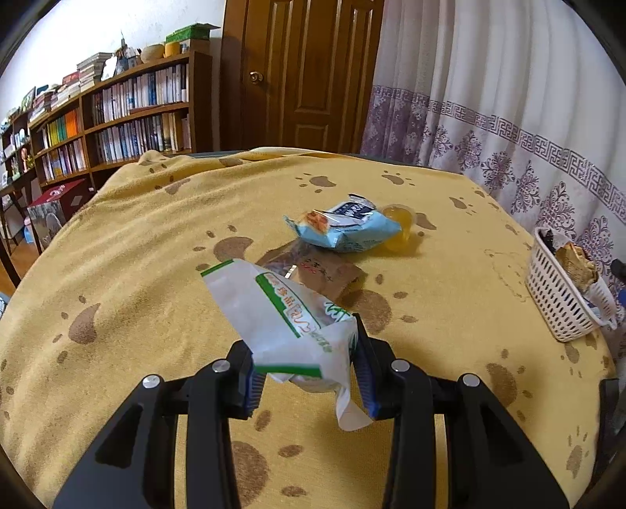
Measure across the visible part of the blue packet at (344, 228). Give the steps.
Actual span ≈ 4.9 cm
Opposite edges: (337, 205), (352, 251)
Span in pixels = sqrt((352 - 337)^2 + (251 - 205)^2) = 48 px
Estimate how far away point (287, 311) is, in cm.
8.7
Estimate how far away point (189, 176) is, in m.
0.325
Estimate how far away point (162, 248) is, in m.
0.214
